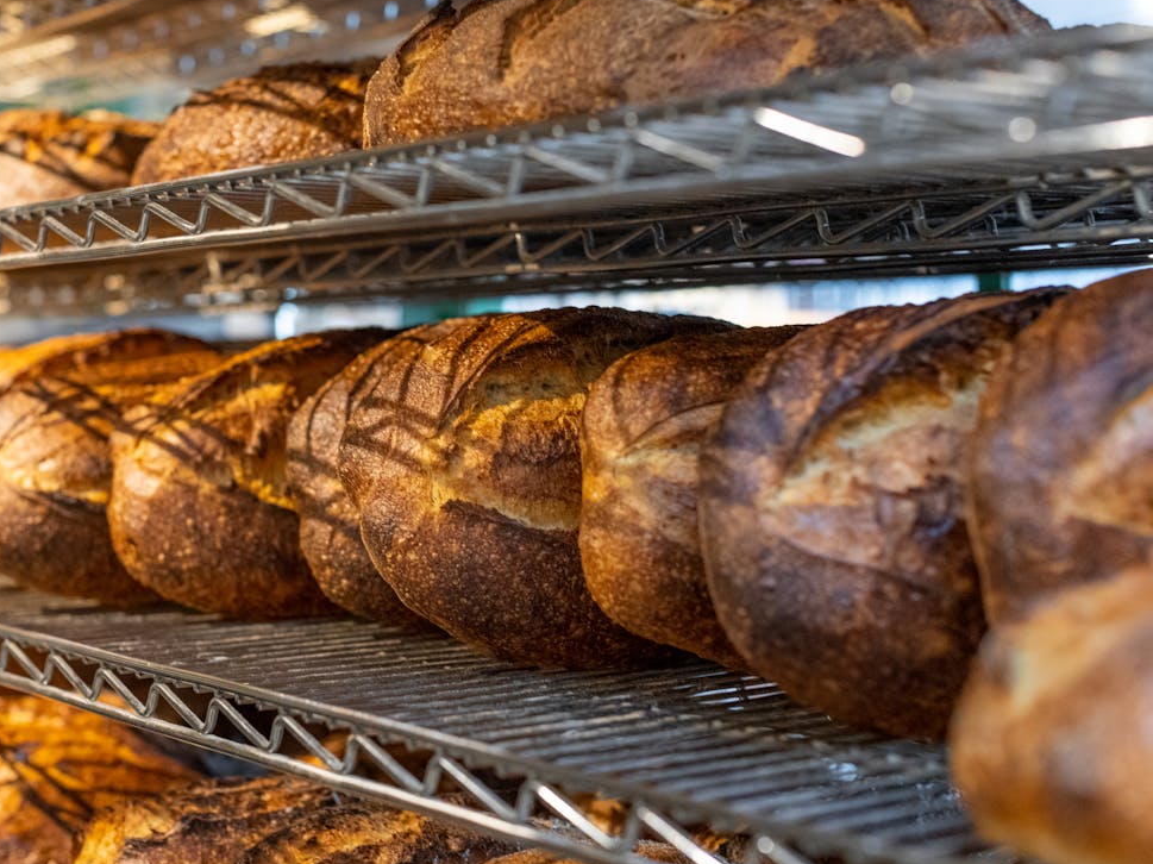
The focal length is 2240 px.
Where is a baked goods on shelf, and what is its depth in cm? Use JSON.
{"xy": [662, 41], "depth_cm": 84.9}
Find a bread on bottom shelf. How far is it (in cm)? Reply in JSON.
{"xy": [854, 507], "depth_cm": 80.2}
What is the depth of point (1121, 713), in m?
0.640
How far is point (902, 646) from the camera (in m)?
0.795
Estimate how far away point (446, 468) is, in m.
0.995
